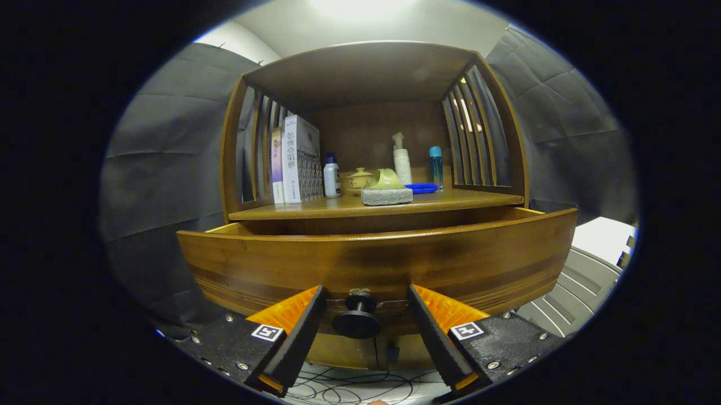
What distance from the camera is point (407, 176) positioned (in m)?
0.501

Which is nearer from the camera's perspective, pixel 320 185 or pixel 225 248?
pixel 225 248

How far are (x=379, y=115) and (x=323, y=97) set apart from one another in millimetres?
210

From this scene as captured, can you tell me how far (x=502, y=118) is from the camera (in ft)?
0.749

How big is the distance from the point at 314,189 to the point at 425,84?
49.6 centimetres

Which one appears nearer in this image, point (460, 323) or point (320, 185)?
point (460, 323)

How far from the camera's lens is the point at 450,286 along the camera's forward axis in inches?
5.65

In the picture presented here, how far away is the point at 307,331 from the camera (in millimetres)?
87

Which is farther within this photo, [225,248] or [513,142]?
[513,142]

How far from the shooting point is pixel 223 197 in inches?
10.93

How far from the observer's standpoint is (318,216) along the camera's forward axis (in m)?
0.269

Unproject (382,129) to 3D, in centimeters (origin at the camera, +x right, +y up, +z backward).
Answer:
(5.9, 31.4, -57.2)

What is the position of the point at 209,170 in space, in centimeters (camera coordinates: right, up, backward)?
(-79.1, 23.2, -66.6)

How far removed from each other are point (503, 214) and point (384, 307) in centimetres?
26.9

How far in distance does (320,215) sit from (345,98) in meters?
0.492

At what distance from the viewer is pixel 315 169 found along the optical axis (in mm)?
508

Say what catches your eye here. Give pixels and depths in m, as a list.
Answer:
- drawer [377, 264]: 0.142 m

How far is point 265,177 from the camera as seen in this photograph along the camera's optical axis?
0.424 m
